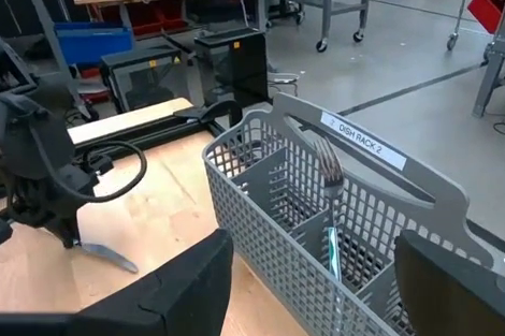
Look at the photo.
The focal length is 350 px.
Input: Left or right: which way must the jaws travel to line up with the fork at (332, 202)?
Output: Right.
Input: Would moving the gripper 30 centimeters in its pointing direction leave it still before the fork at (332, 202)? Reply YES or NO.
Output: NO.
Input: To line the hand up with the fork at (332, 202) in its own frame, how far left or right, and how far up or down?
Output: Right 4.1 centimeters, down 8.6 centimeters.
